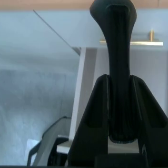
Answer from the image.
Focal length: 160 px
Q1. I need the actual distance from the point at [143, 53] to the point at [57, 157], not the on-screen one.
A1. 25.4 in

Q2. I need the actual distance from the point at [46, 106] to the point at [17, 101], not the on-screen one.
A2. 9.5 in

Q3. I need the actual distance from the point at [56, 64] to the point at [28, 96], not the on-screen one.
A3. 21.5 in

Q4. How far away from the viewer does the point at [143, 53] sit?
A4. 23.9 in

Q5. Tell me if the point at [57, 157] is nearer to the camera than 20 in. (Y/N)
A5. N

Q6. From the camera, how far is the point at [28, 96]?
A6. 48.1 in

